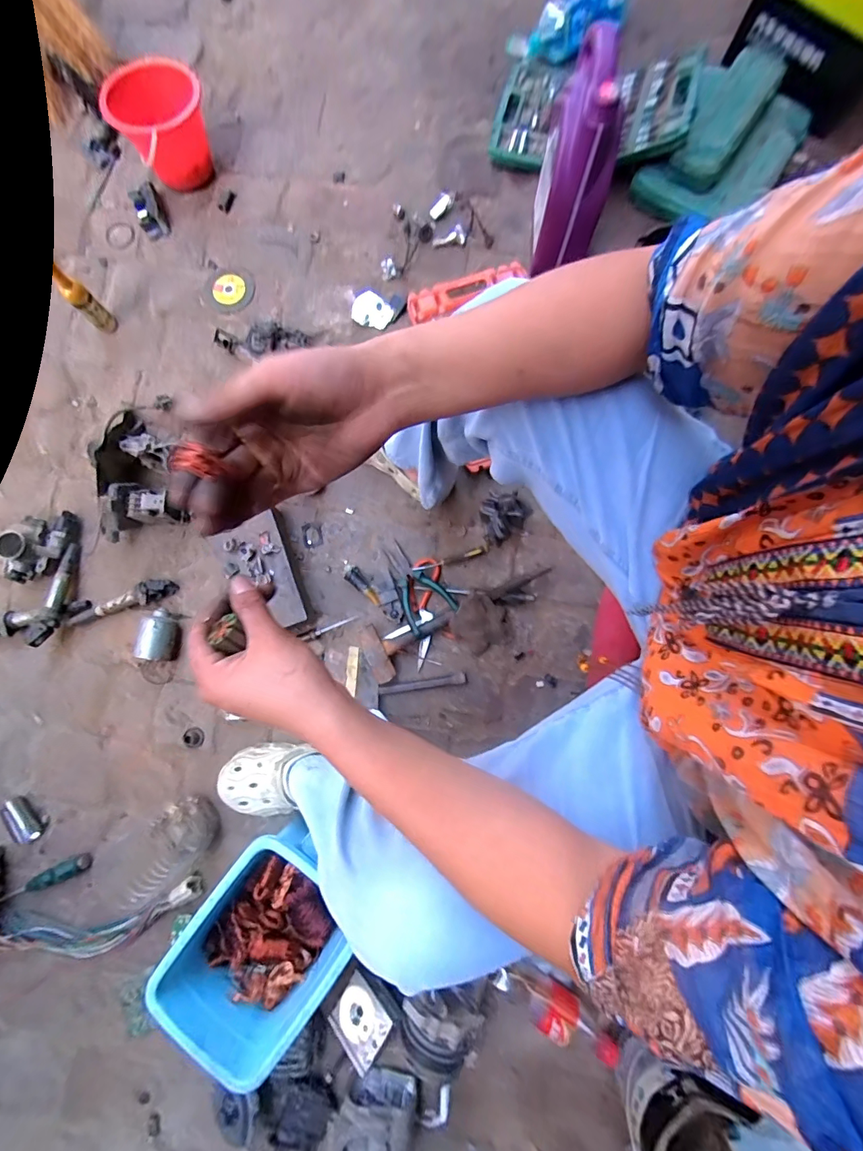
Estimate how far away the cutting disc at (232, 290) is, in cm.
88.2
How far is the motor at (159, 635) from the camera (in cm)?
77.3
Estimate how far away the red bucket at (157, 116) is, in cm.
85.0
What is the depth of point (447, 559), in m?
0.803
